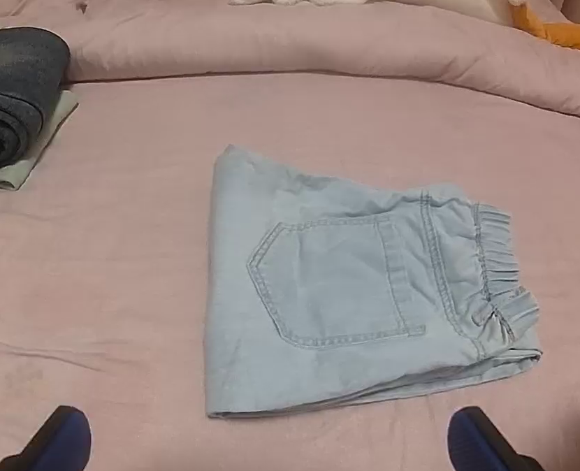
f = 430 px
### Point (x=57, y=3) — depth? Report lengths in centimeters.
I'd say 57.7 cm.

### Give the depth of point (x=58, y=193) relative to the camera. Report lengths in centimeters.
About 36.4 cm.

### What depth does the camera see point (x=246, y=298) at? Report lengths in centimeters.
About 25.9 cm from the camera.

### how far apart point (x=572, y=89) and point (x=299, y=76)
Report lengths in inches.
About 17.6 in.

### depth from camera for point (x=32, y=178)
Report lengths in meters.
About 0.379 m.

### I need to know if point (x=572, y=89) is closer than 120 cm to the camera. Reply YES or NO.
YES

